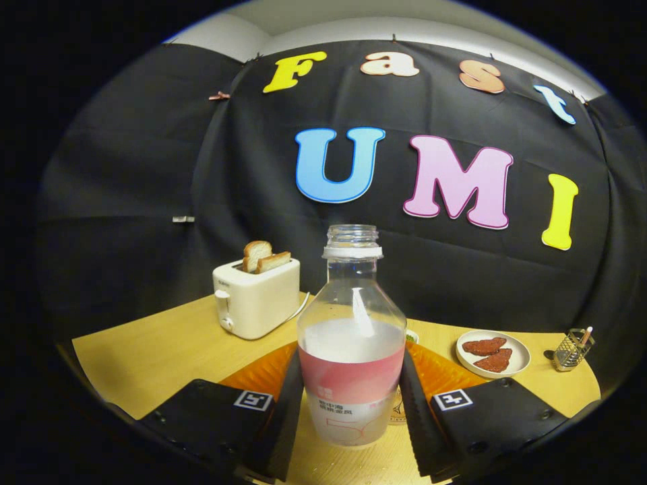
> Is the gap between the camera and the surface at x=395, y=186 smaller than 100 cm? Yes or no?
Yes
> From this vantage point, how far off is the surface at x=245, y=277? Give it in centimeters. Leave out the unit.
41.9
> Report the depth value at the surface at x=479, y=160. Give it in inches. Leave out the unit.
20.1
